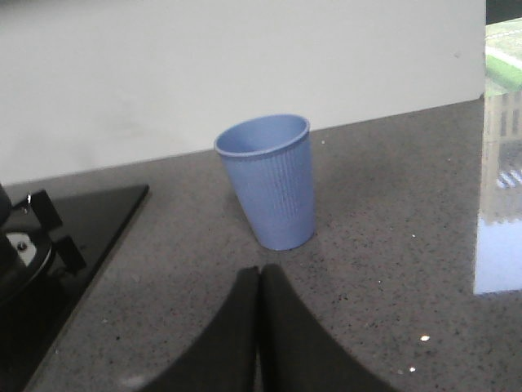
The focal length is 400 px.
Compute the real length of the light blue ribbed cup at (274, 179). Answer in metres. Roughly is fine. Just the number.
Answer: 0.12
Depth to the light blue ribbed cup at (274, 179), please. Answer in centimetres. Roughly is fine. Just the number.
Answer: 31
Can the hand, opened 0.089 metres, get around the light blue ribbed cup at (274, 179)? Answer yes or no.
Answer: Yes.
